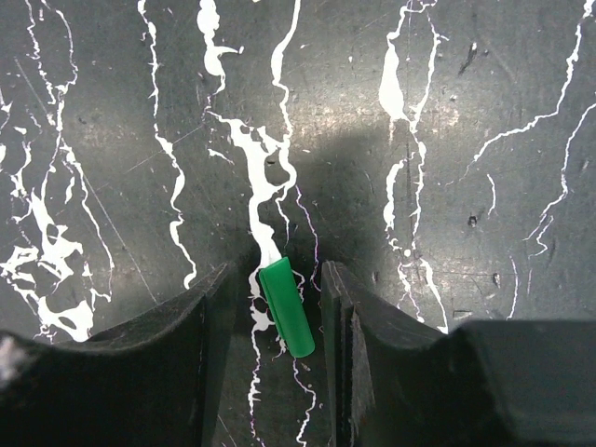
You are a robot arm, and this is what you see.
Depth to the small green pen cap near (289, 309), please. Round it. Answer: 6 in
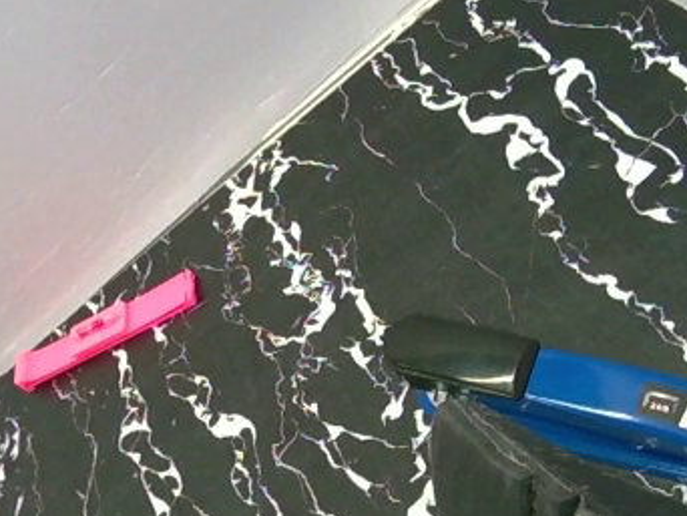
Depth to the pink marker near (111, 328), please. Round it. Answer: 20 in
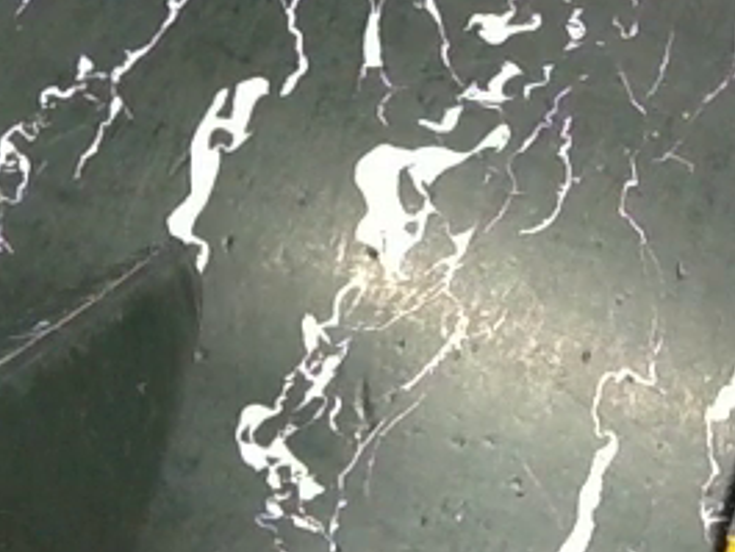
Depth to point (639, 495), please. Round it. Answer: 13 in
